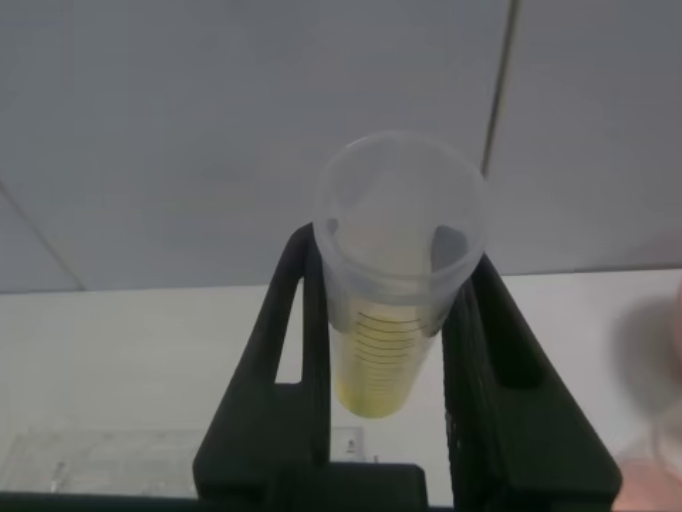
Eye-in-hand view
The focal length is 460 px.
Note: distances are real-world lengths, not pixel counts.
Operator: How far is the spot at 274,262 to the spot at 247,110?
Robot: 16.0 cm
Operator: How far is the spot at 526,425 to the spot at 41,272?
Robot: 50.8 cm
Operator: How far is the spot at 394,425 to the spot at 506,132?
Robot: 24.2 cm
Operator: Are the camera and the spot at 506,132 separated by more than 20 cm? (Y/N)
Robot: Y
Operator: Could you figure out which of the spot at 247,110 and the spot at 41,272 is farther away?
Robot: the spot at 41,272
